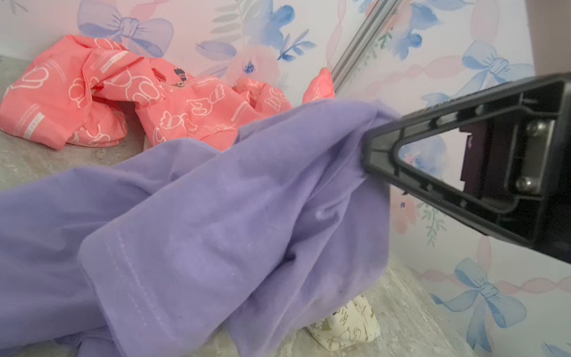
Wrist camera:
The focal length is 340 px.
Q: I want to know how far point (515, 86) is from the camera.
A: 5.5 in.
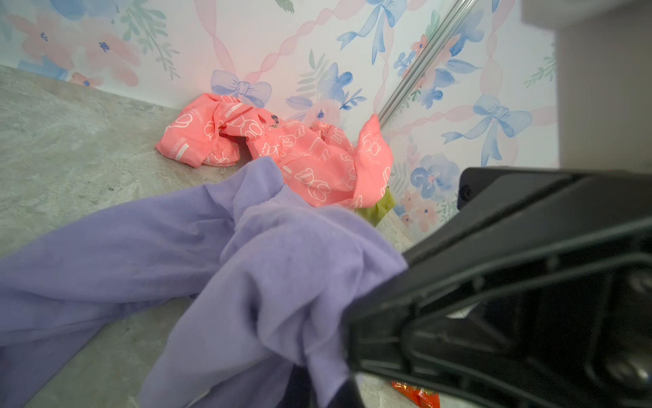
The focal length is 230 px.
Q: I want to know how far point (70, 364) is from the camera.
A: 7.3 in.
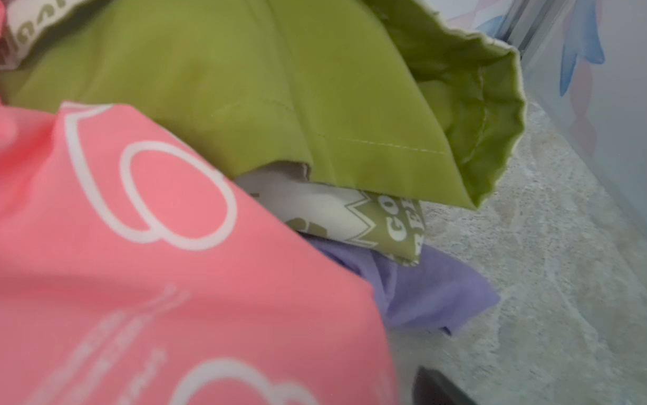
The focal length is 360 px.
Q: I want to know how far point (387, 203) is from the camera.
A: 6.2 in.
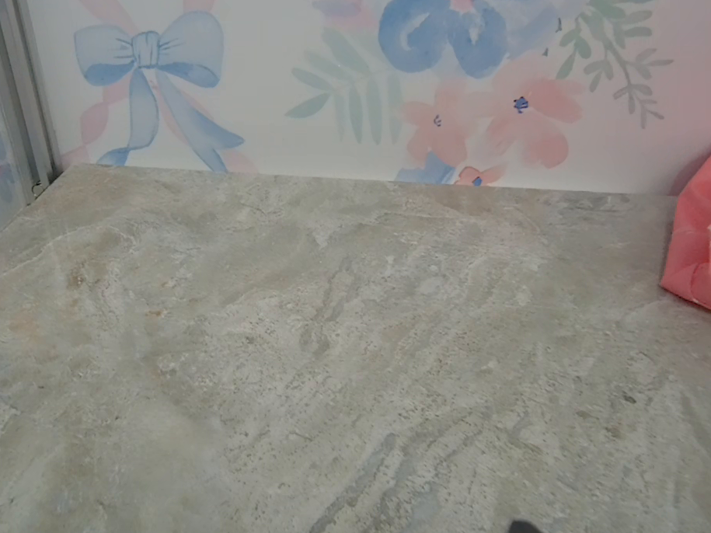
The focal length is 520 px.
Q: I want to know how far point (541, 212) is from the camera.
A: 17.8 in.
